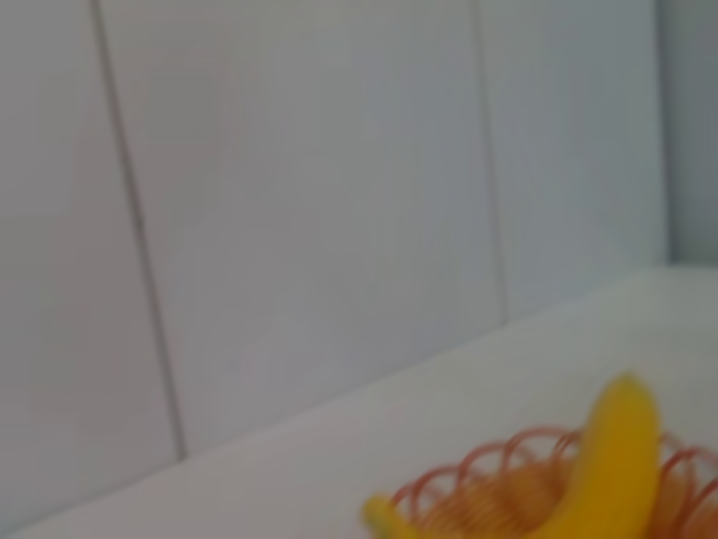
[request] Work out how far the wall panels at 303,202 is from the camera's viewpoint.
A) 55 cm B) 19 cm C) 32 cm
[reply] A) 55 cm
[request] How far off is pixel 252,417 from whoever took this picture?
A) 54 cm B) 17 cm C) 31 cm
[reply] A) 54 cm
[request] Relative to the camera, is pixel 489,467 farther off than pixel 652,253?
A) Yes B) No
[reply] B) No
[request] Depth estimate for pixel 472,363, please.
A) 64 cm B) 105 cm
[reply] A) 64 cm
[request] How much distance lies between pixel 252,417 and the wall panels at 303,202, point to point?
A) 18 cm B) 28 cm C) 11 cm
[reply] A) 18 cm
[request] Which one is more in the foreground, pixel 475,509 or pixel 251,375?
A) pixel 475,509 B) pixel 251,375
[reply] A) pixel 475,509
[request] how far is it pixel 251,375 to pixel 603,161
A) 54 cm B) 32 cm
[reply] A) 54 cm
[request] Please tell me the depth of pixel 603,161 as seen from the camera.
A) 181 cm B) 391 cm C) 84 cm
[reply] C) 84 cm
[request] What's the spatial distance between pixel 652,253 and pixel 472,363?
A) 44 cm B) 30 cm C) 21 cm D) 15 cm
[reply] A) 44 cm
